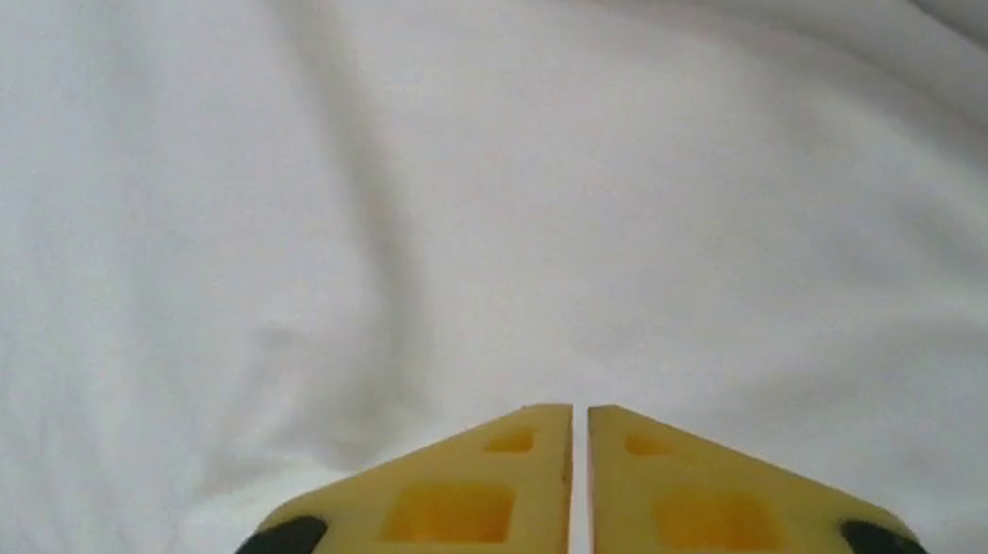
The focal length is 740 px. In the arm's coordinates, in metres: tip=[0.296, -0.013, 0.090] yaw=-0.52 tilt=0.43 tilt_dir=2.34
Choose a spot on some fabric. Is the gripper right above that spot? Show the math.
Fabric: at (445, 76)
Where the gripper would land: (723, 222)
Error right in the picture ≈ -0.069 m
Error up in the picture ≈ 0.026 m
Picture right, in the arm's axes = (cos(yaw), sin(yaw)) = (cos(-0.52), sin(-0.52)) = (0.868, -0.497)
Picture up, in the arm's axes = (-sin(yaw), cos(yaw)) = (0.497, 0.868)
Move = error right × picture right + error up × picture up = -0.069 × (0.868, -0.497) + 0.026 × (0.497, 0.868) = (-0.047, 0.057) m
Goal = tip + move = (0.296, -0.013) + (-0.047, 0.057) = (0.249, 0.044) m
Distance to move = √((-0.047)² + 0.057²) = 0.074 m
Lined up (within 0.02 m)? 0.074 ≥ 0.02, so no
